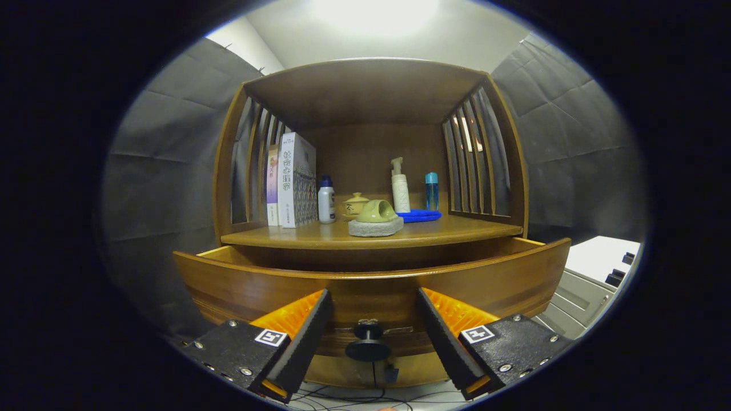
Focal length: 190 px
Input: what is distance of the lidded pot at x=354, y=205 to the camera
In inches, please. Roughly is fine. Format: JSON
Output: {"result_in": 18}
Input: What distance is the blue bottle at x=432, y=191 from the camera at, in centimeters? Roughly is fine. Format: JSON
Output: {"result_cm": 50}
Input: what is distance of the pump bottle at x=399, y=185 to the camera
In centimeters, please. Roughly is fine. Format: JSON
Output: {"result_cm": 51}
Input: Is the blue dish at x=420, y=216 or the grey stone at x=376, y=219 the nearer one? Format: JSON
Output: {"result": "grey stone"}
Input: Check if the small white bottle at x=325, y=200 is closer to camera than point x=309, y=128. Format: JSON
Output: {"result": true}
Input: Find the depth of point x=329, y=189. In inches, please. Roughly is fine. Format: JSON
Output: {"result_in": 18}
